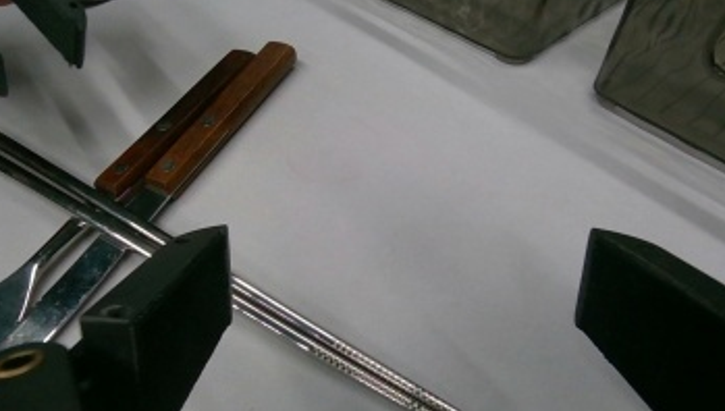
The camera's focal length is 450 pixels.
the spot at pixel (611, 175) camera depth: 16.8 centimetres
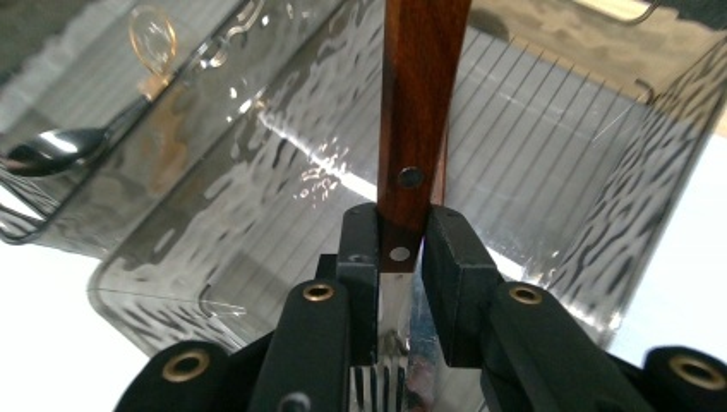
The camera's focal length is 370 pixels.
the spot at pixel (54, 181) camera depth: 22.0 centimetres
